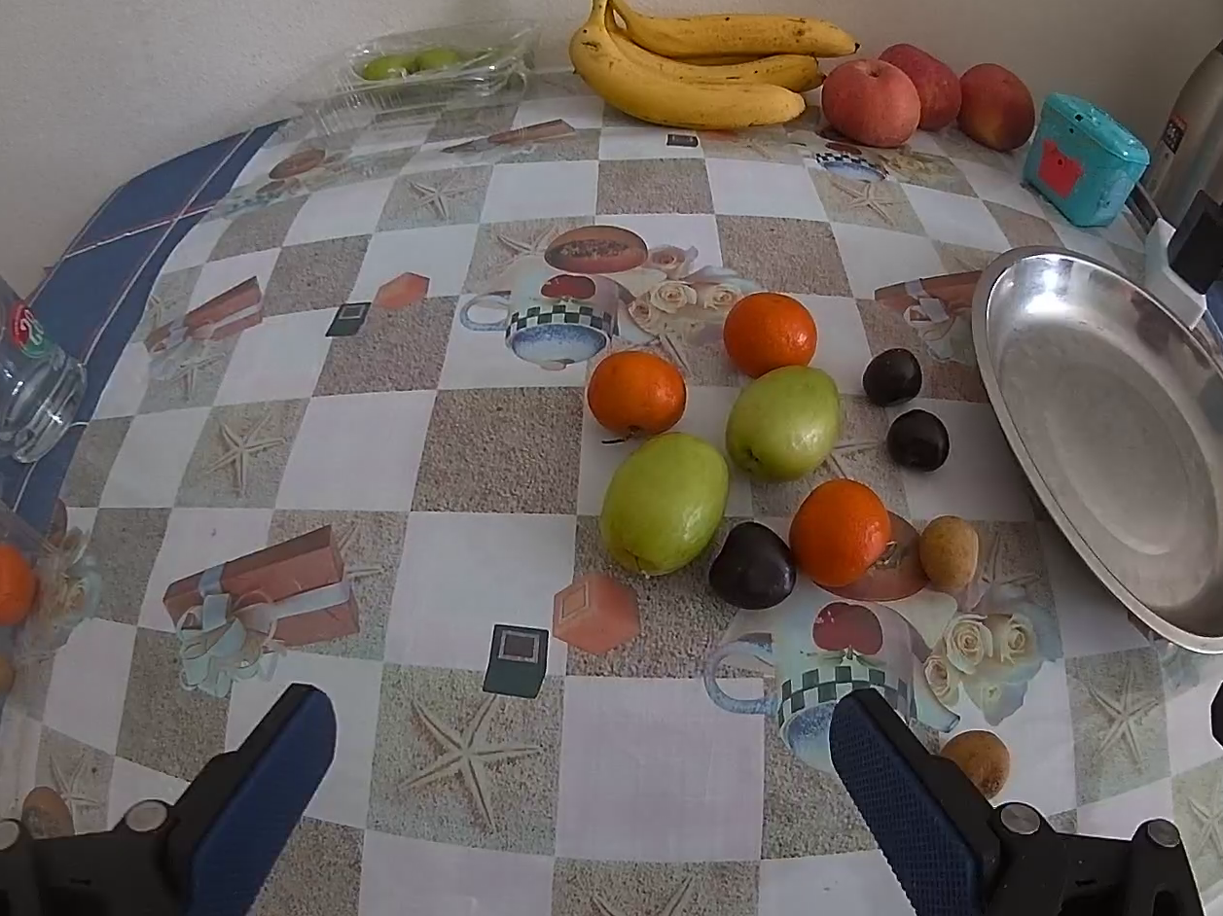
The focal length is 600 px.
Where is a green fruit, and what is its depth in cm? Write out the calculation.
Position in the image: (662, 510)
Opposite edges: (647, 574), (680, 433)
Apparent size = √((680 − 647)² + (574 − 433)²) = 145 px
Actual size ≈ 4.9 cm
Distance = focal length × actual size ÷ apparent size = 600 × 4.9 ÷ 145 = 20.3 cm
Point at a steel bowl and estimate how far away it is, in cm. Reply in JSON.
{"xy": [1061, 331], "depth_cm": 24.7}
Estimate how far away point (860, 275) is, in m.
0.27
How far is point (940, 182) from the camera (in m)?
0.31
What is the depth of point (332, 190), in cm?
34.8
